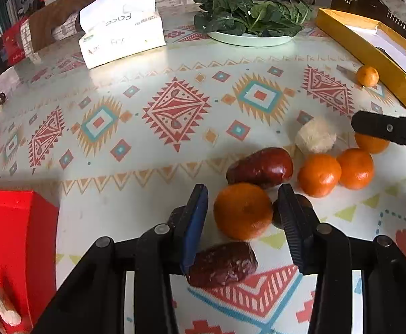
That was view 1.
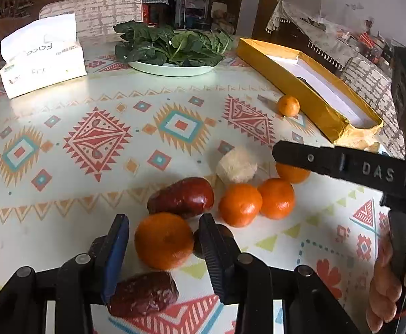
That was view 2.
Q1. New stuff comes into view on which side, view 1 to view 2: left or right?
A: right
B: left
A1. A

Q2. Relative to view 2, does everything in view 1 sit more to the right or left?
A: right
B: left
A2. A

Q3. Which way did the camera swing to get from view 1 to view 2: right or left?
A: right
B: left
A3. A

